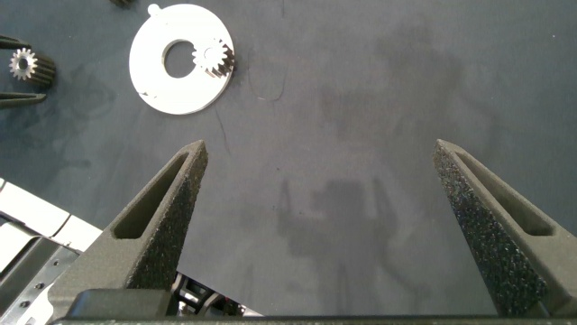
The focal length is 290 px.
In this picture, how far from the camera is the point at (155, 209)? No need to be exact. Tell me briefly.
Maybe 93 mm.
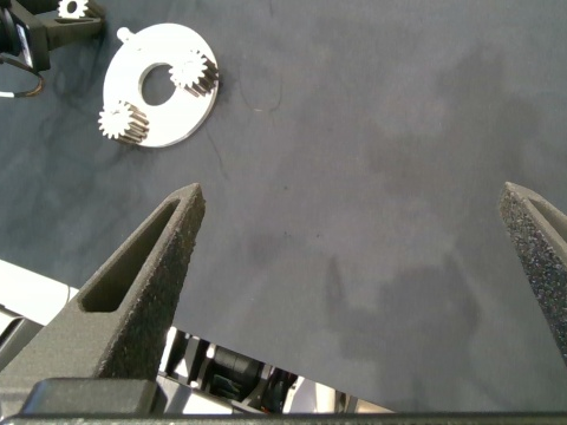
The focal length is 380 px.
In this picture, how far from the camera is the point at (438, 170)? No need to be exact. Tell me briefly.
Maybe 337 mm.
